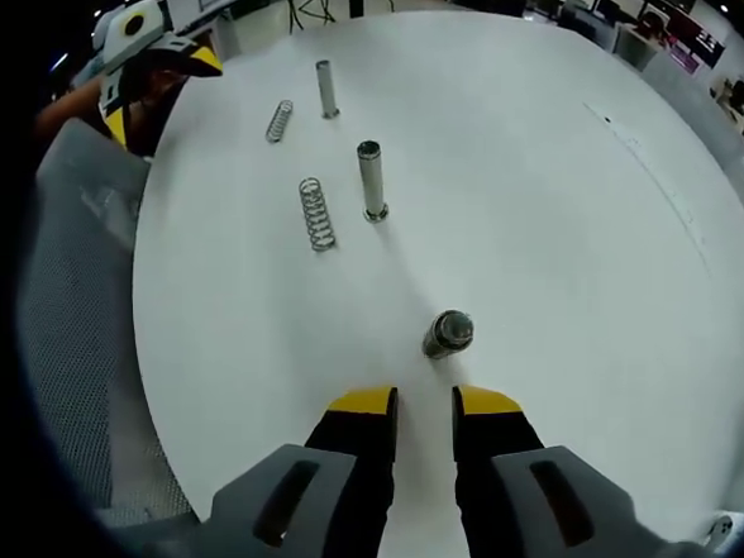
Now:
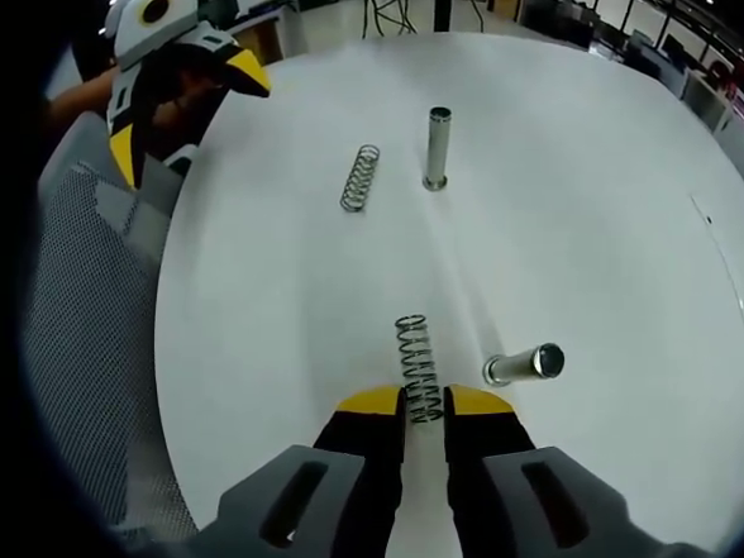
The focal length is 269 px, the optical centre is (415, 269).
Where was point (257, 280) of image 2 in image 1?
[211, 198]
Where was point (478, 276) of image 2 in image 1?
hidden
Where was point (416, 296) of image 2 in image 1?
[315, 176]
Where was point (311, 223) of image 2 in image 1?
[248, 156]
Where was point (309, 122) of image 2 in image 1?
[245, 101]
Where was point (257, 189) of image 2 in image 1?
[210, 149]
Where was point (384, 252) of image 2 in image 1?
[294, 158]
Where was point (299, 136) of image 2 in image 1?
[238, 111]
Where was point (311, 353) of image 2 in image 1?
[246, 226]
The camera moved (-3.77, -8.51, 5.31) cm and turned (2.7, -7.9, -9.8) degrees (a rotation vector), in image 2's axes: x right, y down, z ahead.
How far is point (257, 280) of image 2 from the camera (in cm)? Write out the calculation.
Same point in image 1: (211, 198)
Lens distortion: too large to triangulate
Depth by eye: about 14.5 cm
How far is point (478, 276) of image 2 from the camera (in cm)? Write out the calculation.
Same point in image 1: hidden, so can't triangulate
Depth by eye: about 14.6 cm
